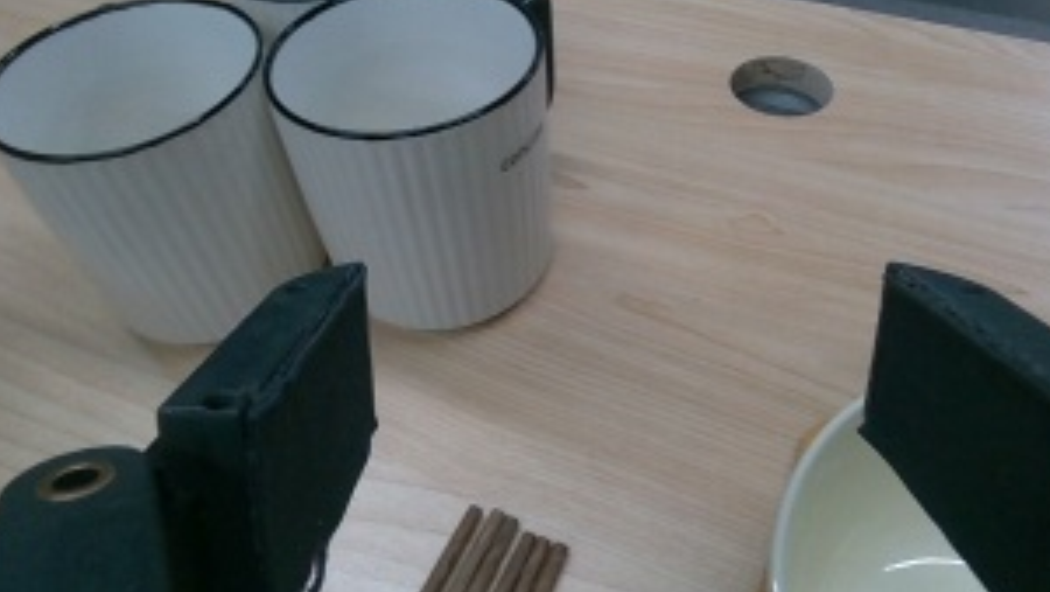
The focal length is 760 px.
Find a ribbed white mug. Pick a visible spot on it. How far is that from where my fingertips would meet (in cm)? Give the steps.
Where the fingertips would meet: pixel (614, 306), depth ≈ 11.2 cm
Ribbed white mug: pixel (120, 106), depth ≈ 27.3 cm
Forward = object depth − fingertip depth = 27.3 − 11.2 = 16.1 cm
Right of the fingertips ≈ -16.6 cm
Down from the fingertips ≈ -6.3 cm
Total distance = √(forward² + right² + down²) = √(16.1² + (-16.6)² + (-6.3)²) = 24.0 cm
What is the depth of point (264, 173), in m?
0.24
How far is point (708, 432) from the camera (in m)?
0.25
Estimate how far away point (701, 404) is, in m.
0.26
